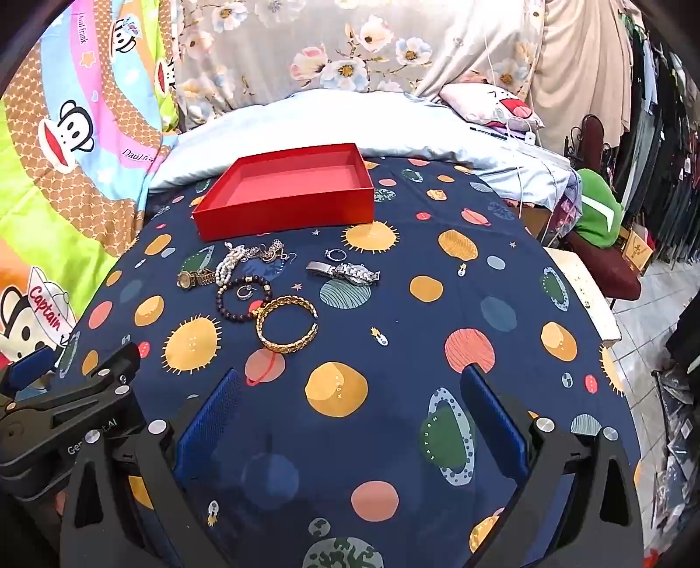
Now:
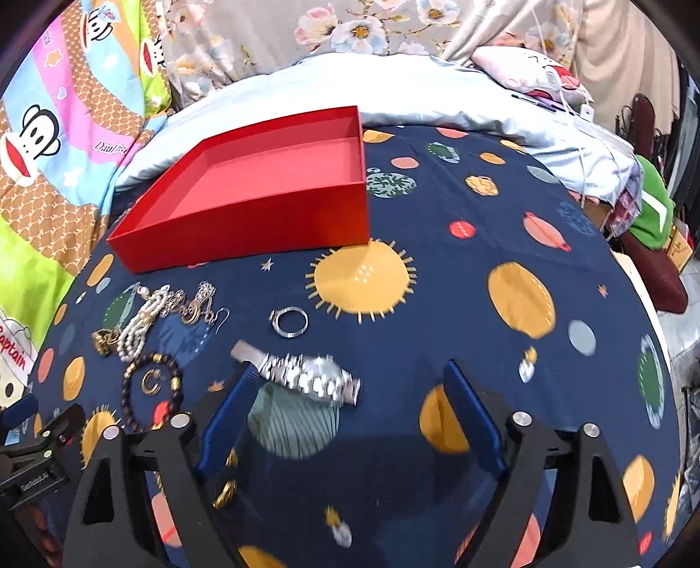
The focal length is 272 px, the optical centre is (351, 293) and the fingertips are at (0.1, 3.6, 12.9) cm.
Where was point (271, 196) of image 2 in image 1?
[311, 194]
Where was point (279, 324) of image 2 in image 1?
[330, 256]
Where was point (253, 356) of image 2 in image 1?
[322, 266]
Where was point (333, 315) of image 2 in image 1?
[359, 251]
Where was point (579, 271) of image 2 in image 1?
[496, 235]
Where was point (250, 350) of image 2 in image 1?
[319, 264]
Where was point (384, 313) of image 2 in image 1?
[385, 250]
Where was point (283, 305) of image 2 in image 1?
[331, 248]
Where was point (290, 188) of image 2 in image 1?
[322, 190]
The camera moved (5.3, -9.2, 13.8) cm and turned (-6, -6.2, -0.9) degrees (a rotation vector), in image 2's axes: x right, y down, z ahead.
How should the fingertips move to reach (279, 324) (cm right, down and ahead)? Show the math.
In image 1: (330, 256)
Lens distortion: small
Without the rotation = (330, 256) rotated by (6, 6.2, 0.9) degrees = (360, 226)
Disparity in y = 226 − 324 = -98 px
Pixels from centre = 226 − 293 = -67 px
Depth = (focal length × move down − pixels from centre × move ahead) / disparity = (272 × (-9.2) − (-67) × 13.8) / (-98) = (-2502.4 − (-924.6)) / (-98) = -1577.8 / (-98) = 16.1 cm
Right of the camera ≈ -4.4 cm
Down from the camera ≈ 1.9 cm
Offset = (right, down, depth) − fingertips = (-4.4, 1.9, 16.1) − (0.1, 3.6, 12.9) = (-4.5, -1.7, 3.2) cm
Between the fingers? no
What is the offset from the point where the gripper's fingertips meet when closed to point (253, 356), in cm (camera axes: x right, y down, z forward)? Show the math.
In image 1: (322, 266)
Lens distortion: small
Without the rotation = (322, 266) rotated by (6, 6.2, 0.9) degrees = (352, 237)
Disparity in y = 237 − 356 = -119 px
Pixels from centre = 237 − 293 = -56 px
Depth = (focal length × move down − pixels from centre × move ahead) / disparity = (272 × (-9.2) − (-56) × 13.8) / (-119) = (-2502.4 − (-772.8)) / (-119) = -1729.6 / (-119) = 14.5 cm
Right of the camera ≈ -5.6 cm
Down from the camera ≈ 3.6 cm
Offset = (right, down, depth) − fingertips = (-5.6, 3.6, 14.5) − (0.1, 3.6, 12.9) = (-5.7, 0.0, 1.6) cm
Between the fingers? no
